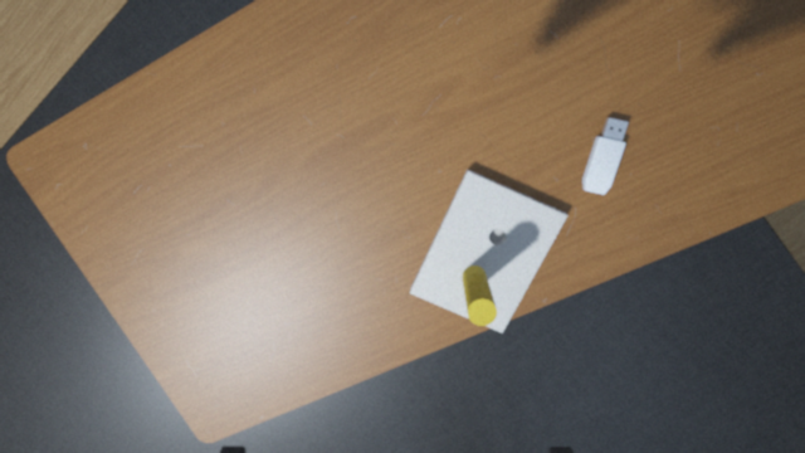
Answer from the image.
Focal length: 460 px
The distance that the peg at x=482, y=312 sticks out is 5.4 cm.
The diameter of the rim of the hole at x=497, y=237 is 1.1 cm.
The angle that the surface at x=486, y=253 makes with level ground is 0 deg.
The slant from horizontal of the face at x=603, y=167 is 0 deg.
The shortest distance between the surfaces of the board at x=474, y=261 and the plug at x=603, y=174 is 1.9 cm.
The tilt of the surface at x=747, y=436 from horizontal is 0 deg.
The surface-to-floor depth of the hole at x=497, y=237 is 0.7 cm.
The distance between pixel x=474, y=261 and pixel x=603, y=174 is 9.6 cm.
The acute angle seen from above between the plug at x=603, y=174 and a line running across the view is 78 deg.
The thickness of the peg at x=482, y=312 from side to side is 1.6 cm.
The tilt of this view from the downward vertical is 15 deg.
